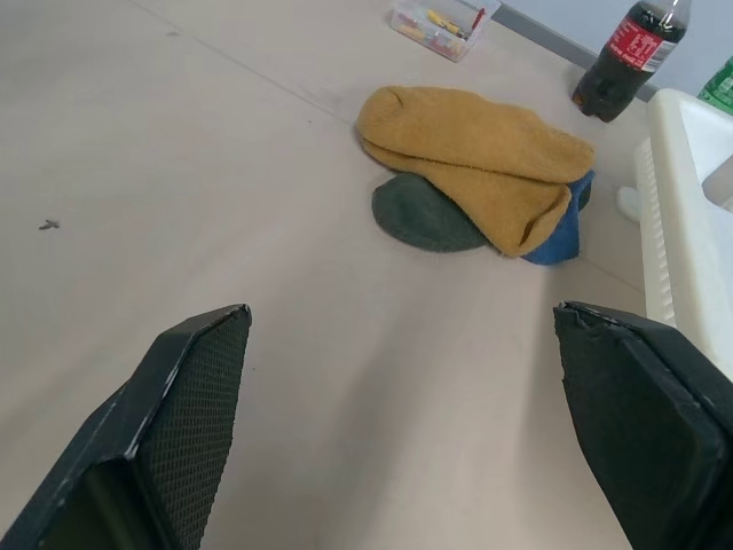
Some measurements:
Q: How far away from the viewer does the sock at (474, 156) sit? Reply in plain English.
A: Somewhere near 31.6 cm.
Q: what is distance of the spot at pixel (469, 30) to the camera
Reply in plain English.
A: Depth: 52.5 cm.
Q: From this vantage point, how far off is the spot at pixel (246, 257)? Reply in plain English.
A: Estimated at 24.6 cm.
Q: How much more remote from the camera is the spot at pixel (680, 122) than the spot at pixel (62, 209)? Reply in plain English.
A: Depth difference is 6.0 cm.
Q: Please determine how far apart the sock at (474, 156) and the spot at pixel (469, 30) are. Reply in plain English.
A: Estimated: 29.5 cm.
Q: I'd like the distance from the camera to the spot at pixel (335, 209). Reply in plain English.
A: Its depth is about 29.2 cm.
